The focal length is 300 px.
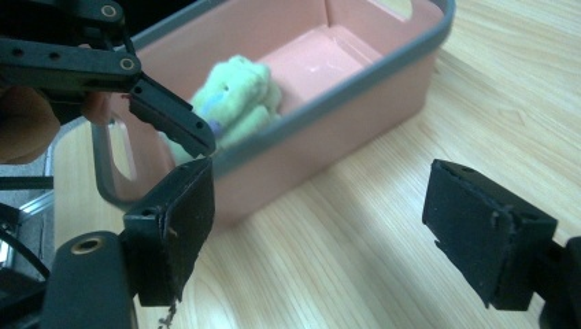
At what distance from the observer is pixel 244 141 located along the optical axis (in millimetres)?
179

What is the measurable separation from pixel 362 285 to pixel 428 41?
0.163 metres

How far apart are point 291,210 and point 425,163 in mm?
113

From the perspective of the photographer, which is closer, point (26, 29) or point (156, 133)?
point (26, 29)

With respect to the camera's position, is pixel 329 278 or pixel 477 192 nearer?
pixel 477 192

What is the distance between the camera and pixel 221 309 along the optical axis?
8.50 inches

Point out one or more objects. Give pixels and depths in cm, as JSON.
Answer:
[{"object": "green glove", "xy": [236, 99], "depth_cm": 25.1}]

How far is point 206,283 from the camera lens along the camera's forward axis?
22.9cm

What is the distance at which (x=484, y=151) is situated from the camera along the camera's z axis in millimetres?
226

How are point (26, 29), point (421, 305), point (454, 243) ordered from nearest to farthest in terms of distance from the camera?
point (454, 243)
point (26, 29)
point (421, 305)

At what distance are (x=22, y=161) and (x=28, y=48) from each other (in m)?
0.079

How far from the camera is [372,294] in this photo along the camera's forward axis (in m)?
0.196

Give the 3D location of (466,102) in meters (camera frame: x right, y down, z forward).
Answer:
(0.152, -0.054, 0.253)

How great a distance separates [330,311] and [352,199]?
8.3 centimetres

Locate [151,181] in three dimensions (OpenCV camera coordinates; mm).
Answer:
(-114, 13, 244)

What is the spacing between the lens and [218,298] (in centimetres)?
22.1

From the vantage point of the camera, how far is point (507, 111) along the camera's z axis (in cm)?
23.8

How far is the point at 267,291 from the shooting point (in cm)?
21.5
